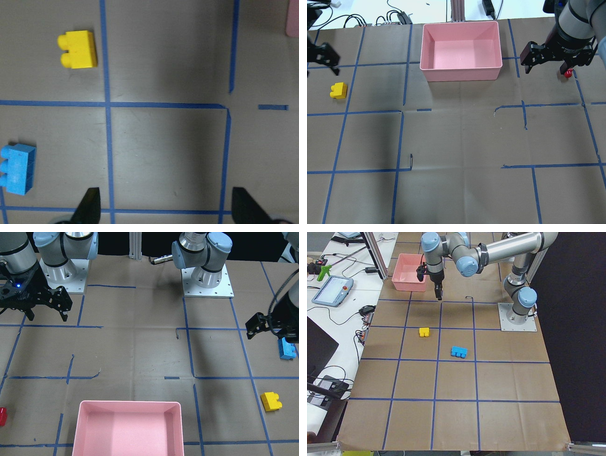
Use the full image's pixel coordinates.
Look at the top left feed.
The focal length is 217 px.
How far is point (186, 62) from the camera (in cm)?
40.5
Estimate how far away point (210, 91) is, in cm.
41.7
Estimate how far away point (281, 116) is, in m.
0.427
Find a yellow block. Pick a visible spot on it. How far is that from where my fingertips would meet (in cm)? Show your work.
Where the fingertips would meet: at (167, 190), depth ≈ 16.0 cm
Yellow block: at (78, 49), depth ≈ 37.1 cm
Forward = object depth - fingertip depth = 37.1 - 16.0 = 21.1 cm
Right of the fingertips ≈ -13.6 cm
Down from the fingertips ≈ -16.7 cm
Straight-line distance = sqrt(forward^2 + right^2 + down^2) = sqrt(21.1^2 + (-13.6)^2 + (-16.7)^2) = 30.2 cm
